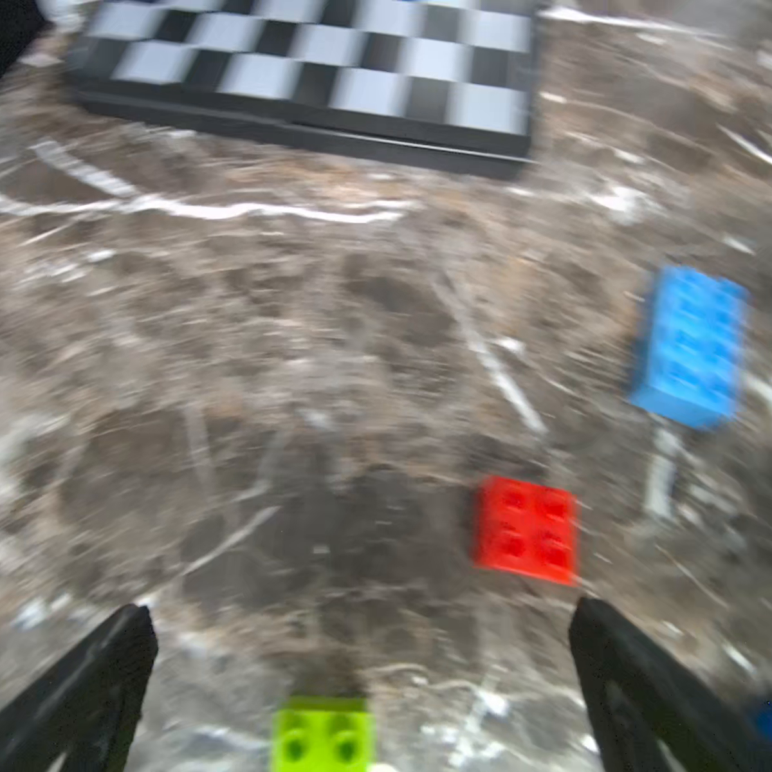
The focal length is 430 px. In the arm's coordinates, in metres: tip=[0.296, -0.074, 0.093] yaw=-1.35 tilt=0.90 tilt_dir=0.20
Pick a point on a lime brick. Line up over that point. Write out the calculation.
Lime brick: pixel (324, 735)
Spot straight below the gripper: (350, 606)
Error right in the image ≈ -0.009 m
Error up in the image ≈ -0.034 m
Image right, in the arm's axes = (cos(yaw), sin(yaw)) = (cos(-1.35), sin(-1.35)) = (0.219, -0.976)
Image up, in the arm's axes = (-sin(yaw), cos(yaw)) = (0.976, 0.219)
Move = error right × image right + error up × image up = -0.009 × (0.219, -0.976) + (-0.034) × (0.976, 0.219) = (-0.035, 0.001) m
New position = tip + move = (0.296, -0.074) + (-0.035, 0.001) = (0.261, -0.073) m
Length of the move = √((-0.035)² + 0.001²) = 0.035 m
Already lined up (within 0.02 m)? 0.035 ≥ 0.02, so no
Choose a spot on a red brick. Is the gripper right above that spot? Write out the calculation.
Red brick: pixel (524, 529)
Spot straight below the gripper: (350, 606)
Error right in the image ≈ 0.065 m
Error up in the image ≈ 0.024 m
Image right, in the arm's axes = (cos(yaw), sin(yaw)) = (cos(-1.35), sin(-1.35)) = (0.219, -0.976)
Image up, in the arm's axes = (-sin(yaw), cos(yaw)) = (0.976, 0.219)
Move = error right × image right + error up × image up = 0.065 × (0.219, -0.976) + 0.024 × (0.976, 0.219) = (0.038, -0.058) m
New position = tip + move = (0.296, -0.074) + (0.038, -0.058) = (0.334, -0.132) m
Length of the move = √(0.038² + (-0.058)²) = 0.069 m
Lined up (within 0.02 m)? 0.069 ≥ 0.02, so no
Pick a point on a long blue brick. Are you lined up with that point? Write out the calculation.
Long blue brick: pixel (686, 347)
Spot straight below the gripper: (350, 606)
Error right in the image ≈ 0.145 m
Error up in the image ≈ 0.094 m
Image right, in the arm's axes = (cos(yaw), sin(yaw)) = (cos(-1.35), sin(-1.35)) = (0.219, -0.976)
Image up, in the arm's axes = (-sin(yaw), cos(yaw)) = (0.976, 0.219)
Move = error right × image right + error up × image up = 0.145 × (0.219, -0.976) + 0.094 × (0.976, 0.219) = (0.123, -0.121) m
New position = tip + move = (0.296, -0.074) + (0.123, -0.121) = (0.419, -0.195) m
Length of the move = √(0.123² + (-0.121)²) = 0.173 m
Lined up (within 0.02 m)? 0.173 ≥ 0.02, so no
